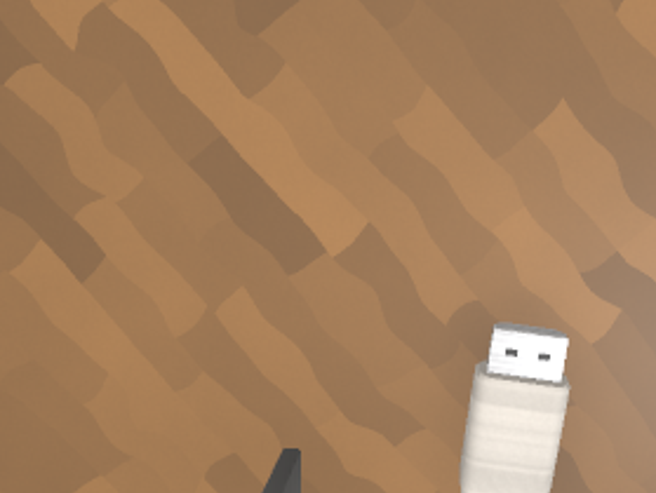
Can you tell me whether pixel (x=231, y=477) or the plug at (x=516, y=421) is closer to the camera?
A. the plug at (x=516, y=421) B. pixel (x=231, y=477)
A. the plug at (x=516, y=421)
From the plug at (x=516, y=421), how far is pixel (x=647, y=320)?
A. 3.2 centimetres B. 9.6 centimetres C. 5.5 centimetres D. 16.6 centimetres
A. 3.2 centimetres
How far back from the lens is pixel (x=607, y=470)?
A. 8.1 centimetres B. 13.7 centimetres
B. 13.7 centimetres
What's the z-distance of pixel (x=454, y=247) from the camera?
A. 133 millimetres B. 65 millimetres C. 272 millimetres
A. 133 millimetres
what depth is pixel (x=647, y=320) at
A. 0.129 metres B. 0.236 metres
A. 0.129 metres
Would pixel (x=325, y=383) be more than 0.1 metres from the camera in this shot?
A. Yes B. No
A. Yes
